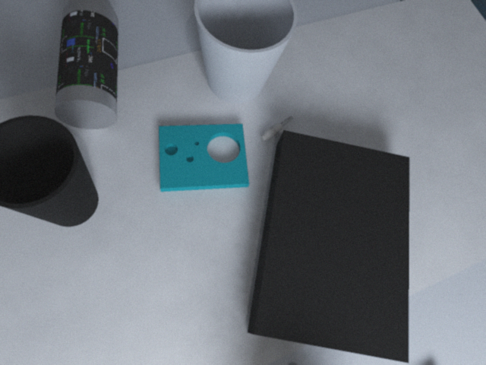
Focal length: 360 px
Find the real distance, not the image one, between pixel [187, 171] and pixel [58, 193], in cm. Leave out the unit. 13.0
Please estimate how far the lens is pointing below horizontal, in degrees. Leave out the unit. 69
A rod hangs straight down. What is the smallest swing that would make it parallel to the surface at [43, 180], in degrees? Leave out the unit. 6
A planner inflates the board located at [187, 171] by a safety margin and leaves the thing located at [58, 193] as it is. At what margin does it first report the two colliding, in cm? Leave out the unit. 5.6
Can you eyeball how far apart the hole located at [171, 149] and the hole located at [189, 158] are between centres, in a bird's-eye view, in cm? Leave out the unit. 2.1
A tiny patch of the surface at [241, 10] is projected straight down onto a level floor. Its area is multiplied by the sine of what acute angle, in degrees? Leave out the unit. 8
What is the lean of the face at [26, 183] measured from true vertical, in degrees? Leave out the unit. 6
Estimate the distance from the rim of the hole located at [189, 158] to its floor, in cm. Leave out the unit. 0.5
